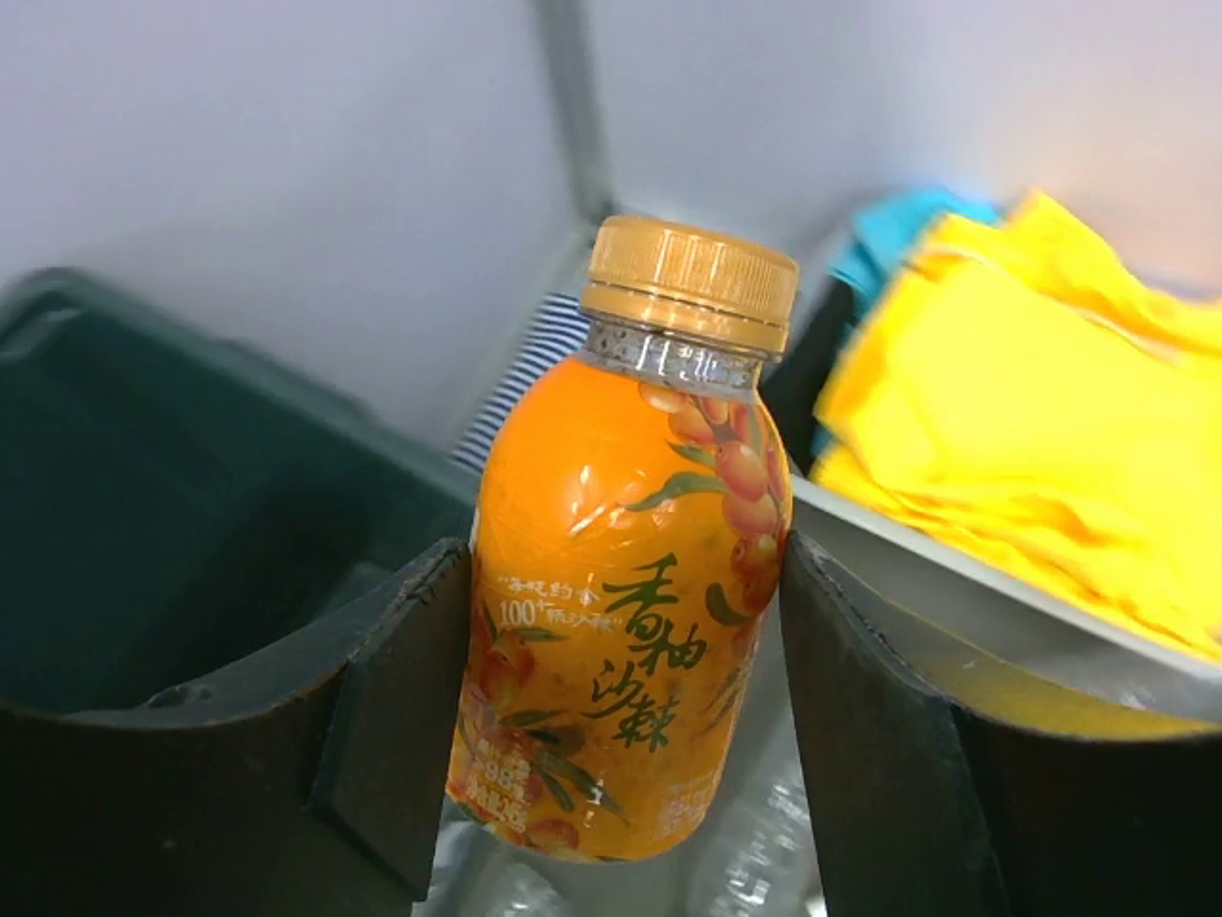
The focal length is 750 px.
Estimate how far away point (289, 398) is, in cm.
28.8
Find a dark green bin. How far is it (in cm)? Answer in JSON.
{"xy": [153, 516], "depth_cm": 42.3}
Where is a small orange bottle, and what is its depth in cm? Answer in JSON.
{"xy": [621, 535], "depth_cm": 11.7}
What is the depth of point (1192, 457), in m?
0.48
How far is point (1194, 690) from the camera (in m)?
0.47
